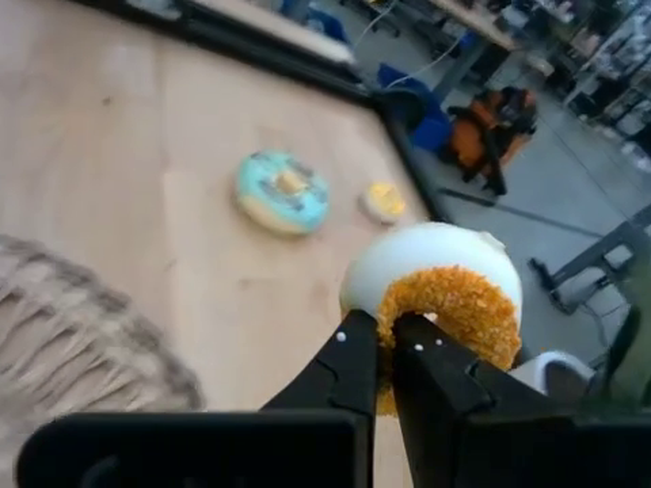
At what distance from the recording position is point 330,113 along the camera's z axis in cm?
55.8

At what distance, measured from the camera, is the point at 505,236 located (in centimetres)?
261.7

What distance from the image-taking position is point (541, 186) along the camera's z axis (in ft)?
11.729

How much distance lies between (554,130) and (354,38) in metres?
2.915

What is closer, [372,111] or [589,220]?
[372,111]

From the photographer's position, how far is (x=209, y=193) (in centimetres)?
35.6

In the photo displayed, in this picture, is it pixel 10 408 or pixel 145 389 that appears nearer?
pixel 10 408

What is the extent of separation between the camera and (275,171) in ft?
1.210

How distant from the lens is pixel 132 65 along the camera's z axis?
0.411 meters

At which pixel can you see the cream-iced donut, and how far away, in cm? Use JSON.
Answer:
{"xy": [437, 301], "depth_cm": 9.8}

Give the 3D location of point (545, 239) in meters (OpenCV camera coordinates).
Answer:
(1.491, -0.032, 2.925)

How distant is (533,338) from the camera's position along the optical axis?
80.63 inches

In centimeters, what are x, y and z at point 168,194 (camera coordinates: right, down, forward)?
(-11.6, -3.7, 33.3)

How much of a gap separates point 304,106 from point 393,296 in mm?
472

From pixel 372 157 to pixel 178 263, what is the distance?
12.20 inches

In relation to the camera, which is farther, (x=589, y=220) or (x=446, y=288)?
(x=589, y=220)

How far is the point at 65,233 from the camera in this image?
271 mm

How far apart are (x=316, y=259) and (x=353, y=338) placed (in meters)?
0.288
